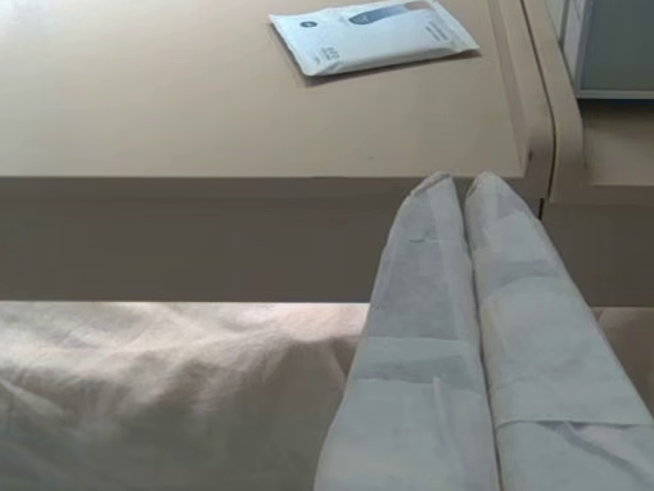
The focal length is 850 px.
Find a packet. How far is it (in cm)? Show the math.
Location: (397, 31)
Edge pixels: (289, 47), (459, 21)
Span in pixels = √((459 - 289)² + (47 - 21)²) = 172 px
True span ≈ 12.1 cm
Depth = focal length · true span / span in pixels = 850 · 12.1 / 172 = 59.8 cm
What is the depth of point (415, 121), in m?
0.50
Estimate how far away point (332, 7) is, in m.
0.61
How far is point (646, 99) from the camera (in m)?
0.50
